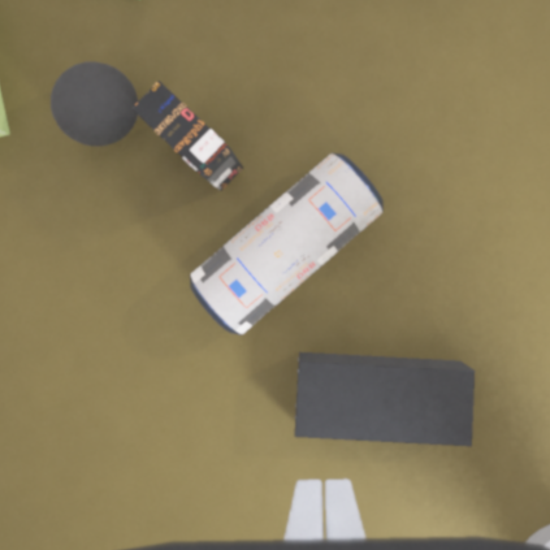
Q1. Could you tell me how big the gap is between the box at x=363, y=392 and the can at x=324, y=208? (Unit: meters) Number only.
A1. 0.037

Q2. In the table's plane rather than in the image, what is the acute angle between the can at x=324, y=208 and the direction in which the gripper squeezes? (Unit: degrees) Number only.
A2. 40

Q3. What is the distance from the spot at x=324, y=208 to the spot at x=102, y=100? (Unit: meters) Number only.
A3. 0.158

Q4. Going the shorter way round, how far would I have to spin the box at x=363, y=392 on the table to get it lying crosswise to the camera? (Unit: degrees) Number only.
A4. 3

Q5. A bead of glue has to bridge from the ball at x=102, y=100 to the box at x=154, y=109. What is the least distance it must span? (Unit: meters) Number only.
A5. 0.016

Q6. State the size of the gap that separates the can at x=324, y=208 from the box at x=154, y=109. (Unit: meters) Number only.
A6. 0.034

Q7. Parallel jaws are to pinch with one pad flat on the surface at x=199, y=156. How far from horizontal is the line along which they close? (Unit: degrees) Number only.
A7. 90

